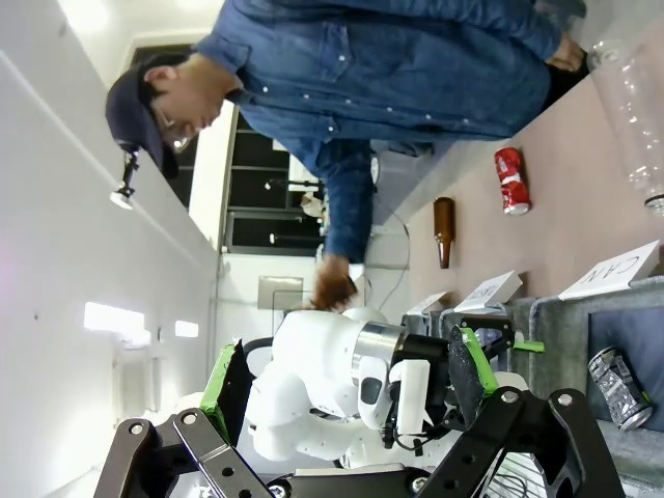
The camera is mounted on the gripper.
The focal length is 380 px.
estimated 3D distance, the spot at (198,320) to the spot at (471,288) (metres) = 4.31
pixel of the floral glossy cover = Not visible
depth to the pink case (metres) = Pink case not visible
